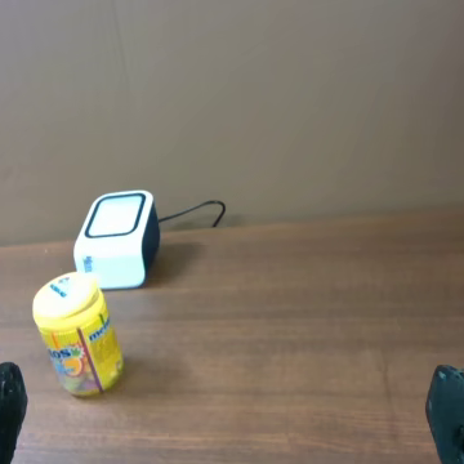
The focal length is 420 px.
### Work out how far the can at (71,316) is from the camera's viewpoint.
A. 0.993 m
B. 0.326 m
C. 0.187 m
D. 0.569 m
B

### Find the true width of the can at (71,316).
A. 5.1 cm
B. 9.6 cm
A

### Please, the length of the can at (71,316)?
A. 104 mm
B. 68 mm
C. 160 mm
A

